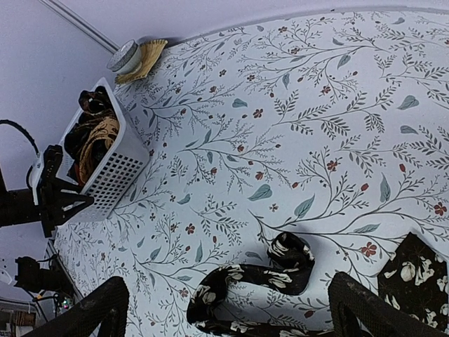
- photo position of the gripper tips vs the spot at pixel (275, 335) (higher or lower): higher
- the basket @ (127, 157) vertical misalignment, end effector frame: 7 centimetres down
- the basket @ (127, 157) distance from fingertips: 37 centimetres
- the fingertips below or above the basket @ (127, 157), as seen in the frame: below
